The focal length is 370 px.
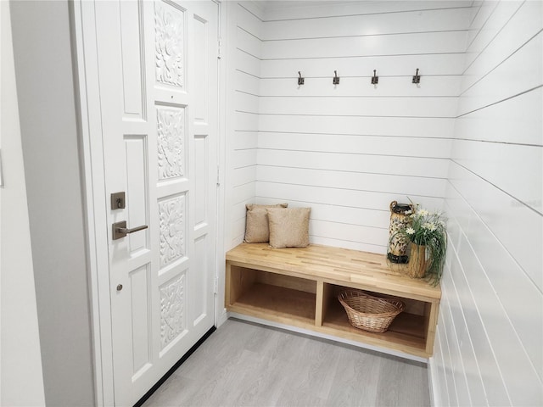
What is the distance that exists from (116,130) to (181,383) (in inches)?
57.3

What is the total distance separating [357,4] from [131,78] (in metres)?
1.77

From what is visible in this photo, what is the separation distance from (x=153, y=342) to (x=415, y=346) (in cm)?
163

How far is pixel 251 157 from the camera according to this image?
115 inches

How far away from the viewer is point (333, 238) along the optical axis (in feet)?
9.55

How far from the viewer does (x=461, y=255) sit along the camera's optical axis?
166cm

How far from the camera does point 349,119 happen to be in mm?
2725

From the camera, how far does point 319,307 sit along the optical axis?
2.55m

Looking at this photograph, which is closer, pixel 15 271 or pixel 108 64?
pixel 15 271

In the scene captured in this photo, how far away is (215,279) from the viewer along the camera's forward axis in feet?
8.38

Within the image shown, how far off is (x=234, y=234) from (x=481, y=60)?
187 centimetres

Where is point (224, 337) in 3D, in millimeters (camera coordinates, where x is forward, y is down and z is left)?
(2586, 938, 331)

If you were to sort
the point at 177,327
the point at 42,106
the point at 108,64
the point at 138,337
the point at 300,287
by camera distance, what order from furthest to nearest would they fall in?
the point at 300,287 > the point at 177,327 > the point at 138,337 > the point at 108,64 > the point at 42,106

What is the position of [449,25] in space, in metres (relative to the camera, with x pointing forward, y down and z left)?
(2.39, -1.16, -1.16)

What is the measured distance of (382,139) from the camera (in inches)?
105

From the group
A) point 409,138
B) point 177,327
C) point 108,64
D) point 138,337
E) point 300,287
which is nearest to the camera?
point 108,64

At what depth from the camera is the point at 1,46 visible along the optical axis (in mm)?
1099

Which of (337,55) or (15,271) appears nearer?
(15,271)

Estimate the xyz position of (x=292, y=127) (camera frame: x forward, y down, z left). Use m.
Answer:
(2.89, -0.60, -0.16)

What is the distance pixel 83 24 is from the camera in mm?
1332

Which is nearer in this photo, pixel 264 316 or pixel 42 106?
pixel 42 106

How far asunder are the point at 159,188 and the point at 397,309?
5.81 ft

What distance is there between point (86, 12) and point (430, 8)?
83.0 inches
